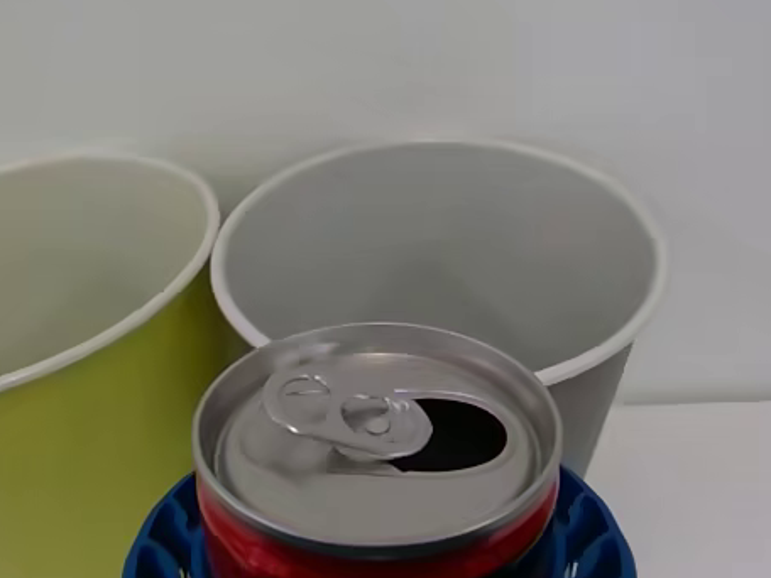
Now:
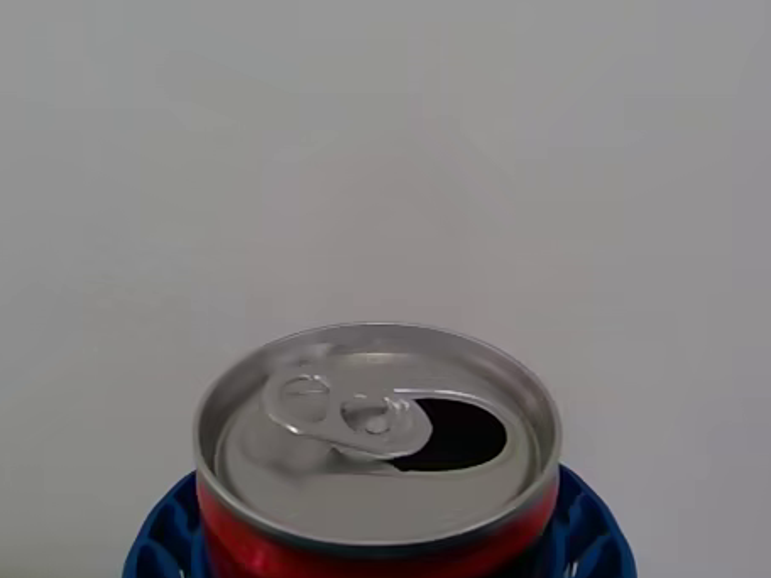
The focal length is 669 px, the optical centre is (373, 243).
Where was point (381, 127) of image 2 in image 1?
out of view
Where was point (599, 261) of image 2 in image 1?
out of view
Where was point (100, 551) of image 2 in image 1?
[254, 146]
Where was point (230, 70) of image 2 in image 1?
out of view
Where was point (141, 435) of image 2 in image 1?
[284, 51]
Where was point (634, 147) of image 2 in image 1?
out of view
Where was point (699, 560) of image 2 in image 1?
[643, 131]
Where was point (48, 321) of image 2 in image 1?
out of view
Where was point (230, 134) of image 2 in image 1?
out of view
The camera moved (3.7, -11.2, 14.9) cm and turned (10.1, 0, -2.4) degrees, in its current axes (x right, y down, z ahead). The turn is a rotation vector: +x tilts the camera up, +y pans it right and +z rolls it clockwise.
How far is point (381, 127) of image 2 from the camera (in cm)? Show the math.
Match in image 1: out of view, so can't triangulate
Estimated depth ≈ 19.7 cm
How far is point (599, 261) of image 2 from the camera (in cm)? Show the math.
Match in image 1: out of view, so can't triangulate
Estimated depth ≈ 21.1 cm
